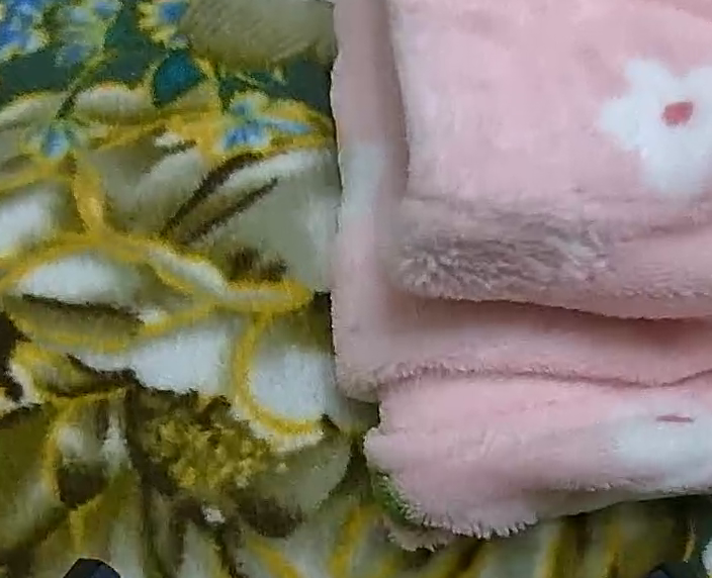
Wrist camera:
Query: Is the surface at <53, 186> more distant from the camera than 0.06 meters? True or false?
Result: True
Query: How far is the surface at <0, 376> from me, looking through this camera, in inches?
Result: 5.1 inches
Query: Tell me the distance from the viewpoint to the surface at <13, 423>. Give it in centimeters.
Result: 12.6 centimeters
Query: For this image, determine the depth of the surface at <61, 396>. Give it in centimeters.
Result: 13.1 centimeters
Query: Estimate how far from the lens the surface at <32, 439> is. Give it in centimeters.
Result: 12.6 centimeters
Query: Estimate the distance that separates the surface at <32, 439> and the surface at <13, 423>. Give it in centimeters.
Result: 0.6 centimeters
